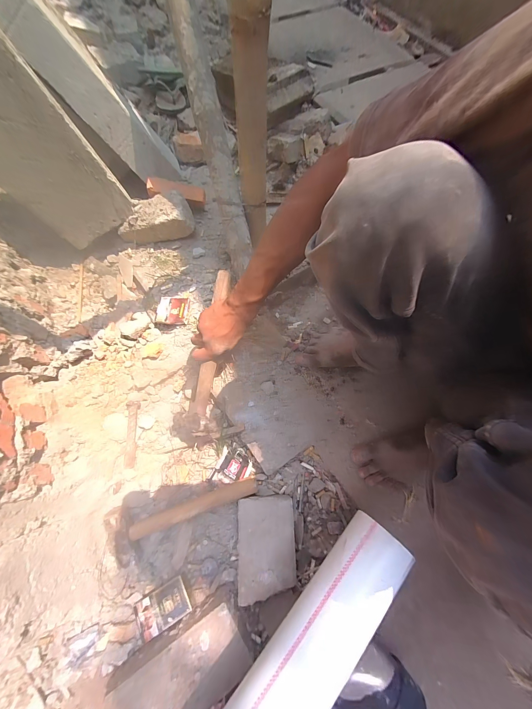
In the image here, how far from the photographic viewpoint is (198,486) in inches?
21.56

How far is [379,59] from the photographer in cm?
103.5

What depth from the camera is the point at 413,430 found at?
533 mm

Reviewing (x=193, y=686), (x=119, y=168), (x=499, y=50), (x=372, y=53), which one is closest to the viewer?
(x=499, y=50)

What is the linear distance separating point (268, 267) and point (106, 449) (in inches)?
19.83

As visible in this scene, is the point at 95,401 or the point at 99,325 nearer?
the point at 95,401

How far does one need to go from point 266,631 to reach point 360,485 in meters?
0.299

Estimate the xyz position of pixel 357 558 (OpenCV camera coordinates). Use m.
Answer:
(0.123, 0.273, 0.344)

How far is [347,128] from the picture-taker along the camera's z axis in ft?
2.906

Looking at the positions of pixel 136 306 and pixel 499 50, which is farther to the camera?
pixel 136 306

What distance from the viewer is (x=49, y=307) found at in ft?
2.212

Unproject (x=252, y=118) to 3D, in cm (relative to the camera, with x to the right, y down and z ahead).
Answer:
(-2.3, -39.5, 43.1)

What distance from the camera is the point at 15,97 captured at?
45.5 cm

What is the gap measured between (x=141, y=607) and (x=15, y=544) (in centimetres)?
24.3

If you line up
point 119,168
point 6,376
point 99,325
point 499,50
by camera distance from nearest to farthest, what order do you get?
point 499,50 → point 6,376 → point 99,325 → point 119,168

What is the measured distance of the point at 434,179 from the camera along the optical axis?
163 millimetres

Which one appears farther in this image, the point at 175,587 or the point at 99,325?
the point at 99,325

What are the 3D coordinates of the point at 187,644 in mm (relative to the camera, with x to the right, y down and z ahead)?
(-124, 454, 403)

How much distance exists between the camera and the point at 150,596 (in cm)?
46.0

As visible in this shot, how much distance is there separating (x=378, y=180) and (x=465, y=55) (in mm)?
105

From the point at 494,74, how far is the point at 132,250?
2.607 feet

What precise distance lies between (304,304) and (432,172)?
614 mm

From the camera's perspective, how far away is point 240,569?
452mm
